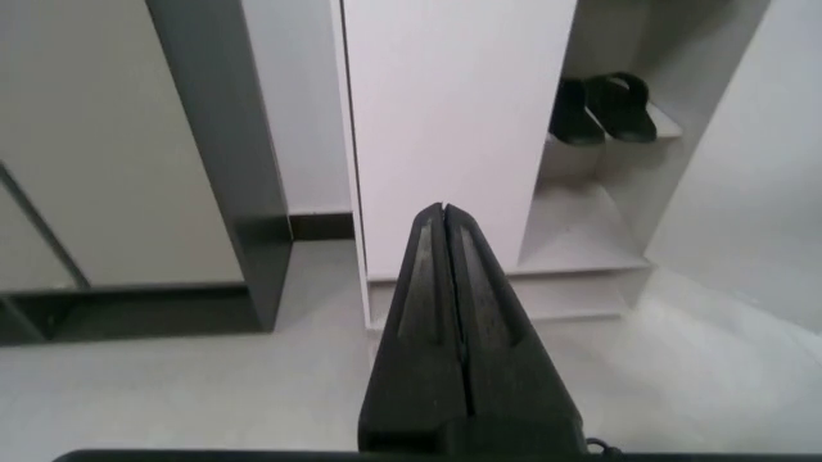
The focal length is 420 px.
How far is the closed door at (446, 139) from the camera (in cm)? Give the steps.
Actual size ≈ 21.4 cm
Endpoints: (357, 139), (545, 139)
Apparent size = 545 − 357 = 188 px
Distance from the camera = focal length × actual size / apparent size = 420 × 21.4 / 188 = 47.8 cm
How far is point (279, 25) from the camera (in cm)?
61.4
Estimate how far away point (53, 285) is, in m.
0.58
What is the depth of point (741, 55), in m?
0.45
